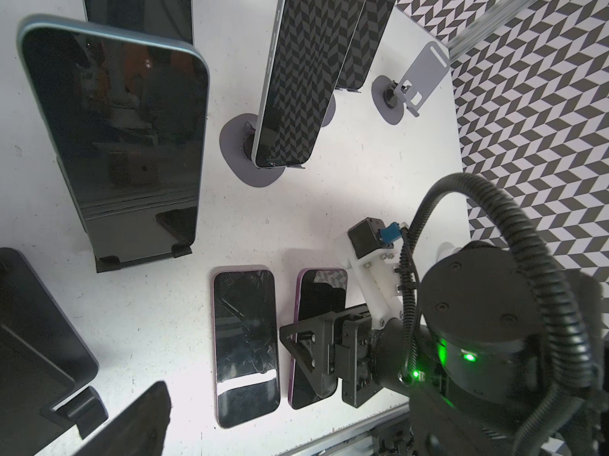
1. How far is the phone at (x=245, y=311) beyond where the jaws currently end, along the gripper axis, in inches?
6.2 inches
2. Should the hand be moved left or right to match up with the phone at (x=245, y=311)?
Left
